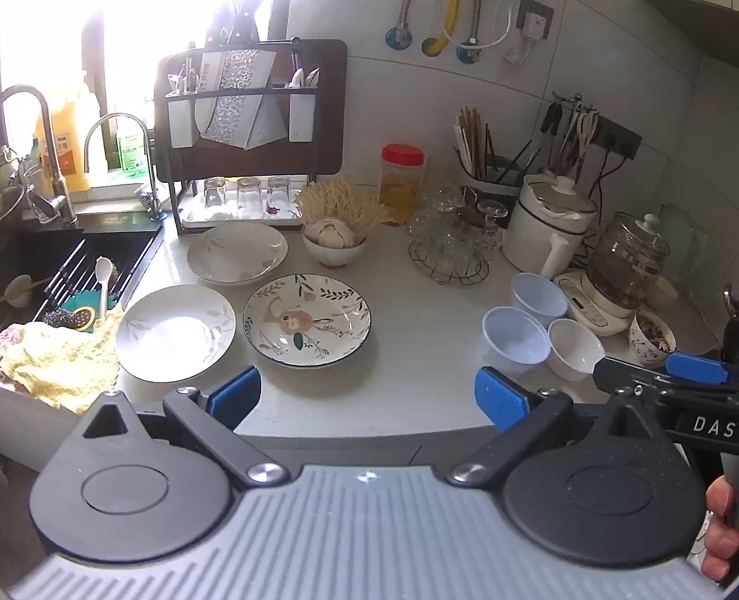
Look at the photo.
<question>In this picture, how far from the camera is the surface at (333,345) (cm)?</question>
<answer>47.7 centimeters</answer>
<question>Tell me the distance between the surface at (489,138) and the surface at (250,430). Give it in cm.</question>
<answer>74.3 centimeters</answer>
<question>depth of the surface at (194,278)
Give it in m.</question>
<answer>0.554 meters</answer>
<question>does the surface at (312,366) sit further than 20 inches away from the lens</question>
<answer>No</answer>
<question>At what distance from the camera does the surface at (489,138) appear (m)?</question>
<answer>0.709 meters</answer>
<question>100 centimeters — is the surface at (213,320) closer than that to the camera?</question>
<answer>Yes</answer>
